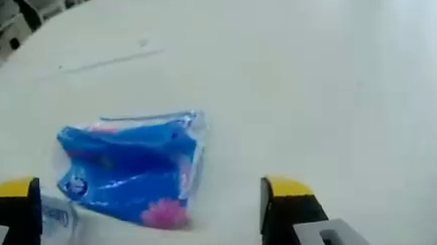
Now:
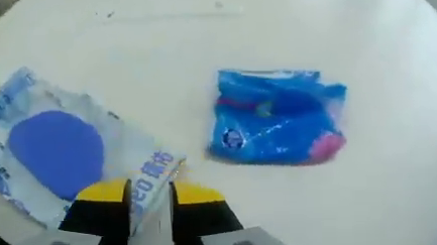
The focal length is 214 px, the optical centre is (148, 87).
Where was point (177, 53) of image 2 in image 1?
[85, 103]
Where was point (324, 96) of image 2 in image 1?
[171, 150]
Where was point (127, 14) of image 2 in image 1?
[73, 64]
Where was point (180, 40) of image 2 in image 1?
[94, 89]
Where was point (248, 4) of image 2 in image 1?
[178, 34]
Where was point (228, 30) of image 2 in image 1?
[139, 72]
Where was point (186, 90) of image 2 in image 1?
hidden
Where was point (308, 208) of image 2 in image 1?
out of view
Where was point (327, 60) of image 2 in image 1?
[245, 89]
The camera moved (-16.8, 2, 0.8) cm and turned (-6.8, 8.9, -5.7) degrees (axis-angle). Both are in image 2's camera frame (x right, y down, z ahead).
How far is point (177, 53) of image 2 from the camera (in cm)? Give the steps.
Match in image 1: (85, 103)
Lens distortion: small
Corrected for the turn = (85, 103) rotated by (6.8, -8.9, 5.7) degrees = (47, 69)
Disparity in x = 47 - 177 = -130 px
Pixels from centre = 47 - 148 = -101 px
Depth = (focal length * move right - pixels from centre * move ahead) / disparity = (214 * (-16.8) - (-101) * 0.8) / (-130) = (-3595.2 - (-80.8)) / (-130) = -3514.4 / (-130) = 27.0 cm
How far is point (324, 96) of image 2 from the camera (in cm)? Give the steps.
Match in image 1: (171, 150)
Lens distortion: too large to triangulate
Depth: about 14.4 cm
